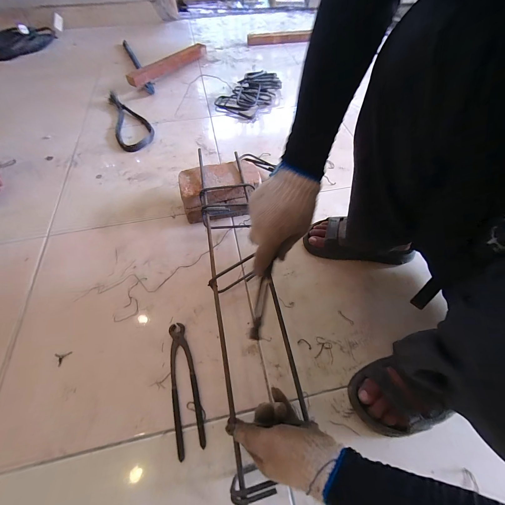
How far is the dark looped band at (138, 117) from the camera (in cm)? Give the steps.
Opposite edges: (108, 96), (152, 140)
True size ≈ 24.6 cm
Size in the image = sqrt((152 - 108)^2 + (140 - 96)^2) = 62 px
Focal length ≈ 230 px
Distance = focal length * true size / size in the image = 230 * 24.6 / 62 = 91.3 cm
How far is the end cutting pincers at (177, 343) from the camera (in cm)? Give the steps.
Opposite edges: (171, 324), (185, 456)
True size ≈ 25.6 cm
Size in the image = sqrt((185 - 171)^2 + (456 - 324)^2) = 133 px
Distance = focal length * true size / size in the image = 230 * 25.6 / 133 = 44.3 cm
